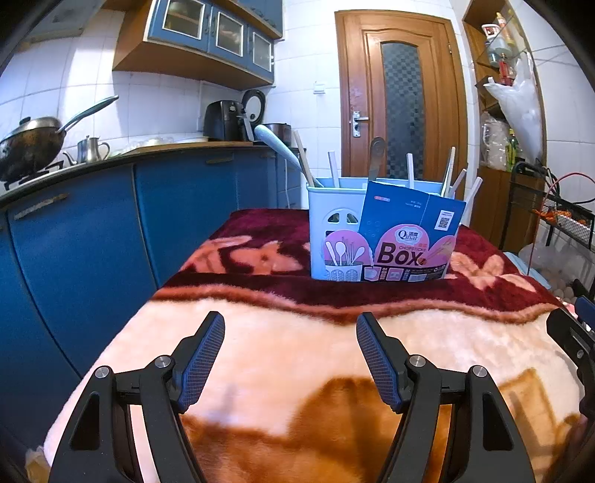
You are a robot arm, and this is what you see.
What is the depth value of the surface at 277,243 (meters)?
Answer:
0.367m
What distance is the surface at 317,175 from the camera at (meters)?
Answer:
1.550m
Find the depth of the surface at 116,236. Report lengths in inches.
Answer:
18.5in
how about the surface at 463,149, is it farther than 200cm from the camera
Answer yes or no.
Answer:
no
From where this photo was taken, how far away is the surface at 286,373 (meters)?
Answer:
0.148m
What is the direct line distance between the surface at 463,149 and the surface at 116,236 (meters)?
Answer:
1.777m
